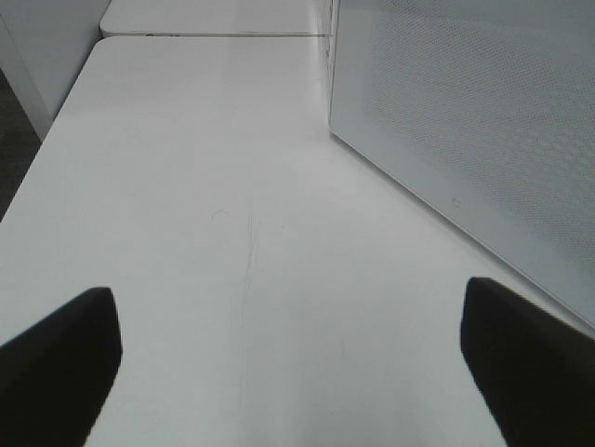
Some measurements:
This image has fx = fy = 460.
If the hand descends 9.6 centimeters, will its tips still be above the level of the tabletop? Yes.
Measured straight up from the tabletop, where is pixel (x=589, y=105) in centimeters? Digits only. 17.7
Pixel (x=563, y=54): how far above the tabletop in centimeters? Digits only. 19.9
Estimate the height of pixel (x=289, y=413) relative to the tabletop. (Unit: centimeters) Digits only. 0.0
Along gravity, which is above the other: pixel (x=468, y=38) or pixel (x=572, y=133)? pixel (x=468, y=38)
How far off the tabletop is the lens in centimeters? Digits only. 35.1
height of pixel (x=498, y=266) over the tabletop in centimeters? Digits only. 0.0
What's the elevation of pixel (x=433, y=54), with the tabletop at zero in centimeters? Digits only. 15.7
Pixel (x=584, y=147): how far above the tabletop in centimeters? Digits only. 14.9
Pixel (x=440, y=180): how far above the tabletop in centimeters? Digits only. 4.5
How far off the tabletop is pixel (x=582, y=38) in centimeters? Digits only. 21.3
